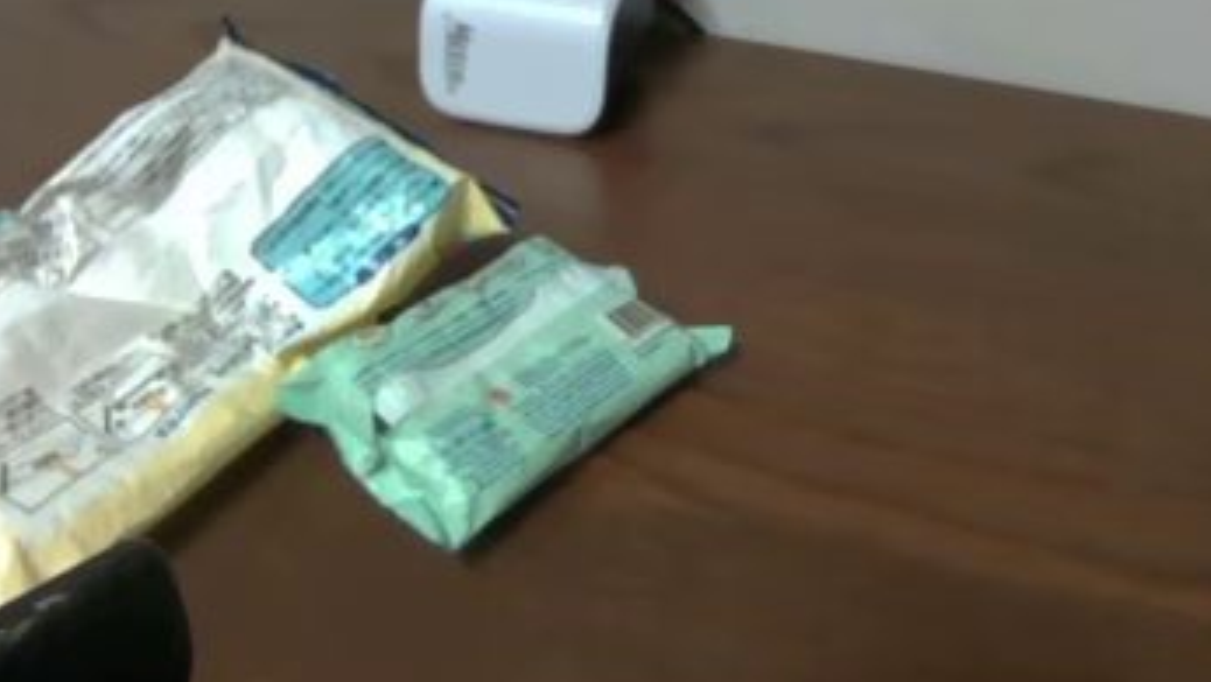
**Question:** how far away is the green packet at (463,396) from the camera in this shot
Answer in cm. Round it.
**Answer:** 32 cm

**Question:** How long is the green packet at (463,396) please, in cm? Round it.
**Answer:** 11 cm

